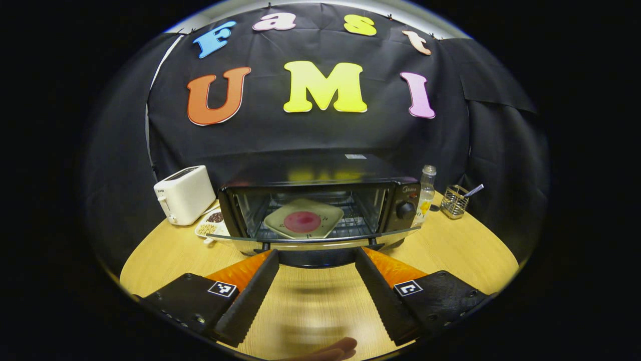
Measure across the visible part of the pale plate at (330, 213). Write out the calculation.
Physical size ~ 16.2 cm
Edges: (265, 218), (340, 218)
Size in the image = 340 - 265 = 75 px
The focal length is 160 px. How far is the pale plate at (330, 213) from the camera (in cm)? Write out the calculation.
Depth = focal length * physical size / size in the image = 160 * 16.2 / 75 = 34.6 cm
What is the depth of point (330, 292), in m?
0.213
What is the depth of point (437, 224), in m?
0.358
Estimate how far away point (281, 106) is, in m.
0.506
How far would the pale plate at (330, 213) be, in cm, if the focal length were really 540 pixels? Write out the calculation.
Depth = focal length * physical size / size in the image = 540 * 16.2 / 75 = 116.6 cm
